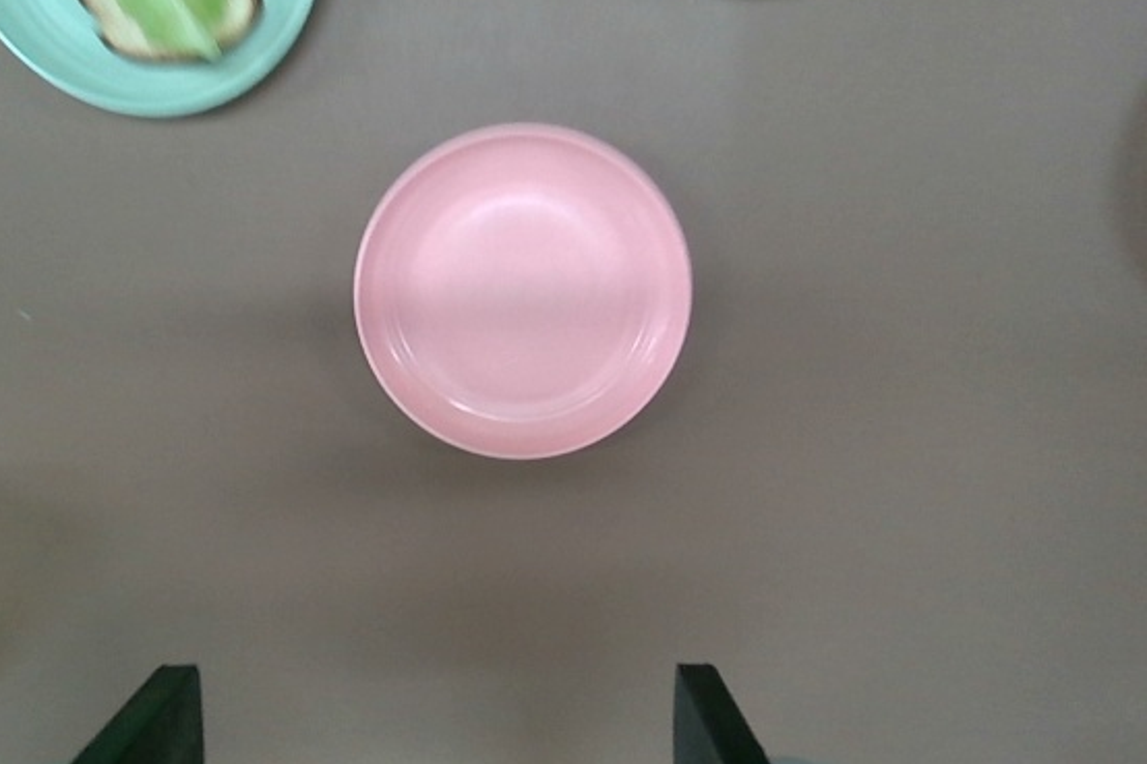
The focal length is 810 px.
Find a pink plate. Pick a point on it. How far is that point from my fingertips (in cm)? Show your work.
Where the fingertips would meet: at (440, 683), depth ≈ 16.4 cm
Pink plate: at (522, 268), depth ≈ 49.0 cm
Ahead = object depth - fingertip depth = 49.0 - 16.4 = 32.6 cm
Right of the fingertips ≈ 3.0 cm
Down from the fingertips ≈ -13.0 cm
Total distance = √(ahead² + right² + down²) = √(32.6² + 3.0² + (-13.0)²) = 35.2 cm
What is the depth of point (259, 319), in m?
0.500
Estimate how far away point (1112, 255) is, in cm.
48.9
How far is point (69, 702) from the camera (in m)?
0.577
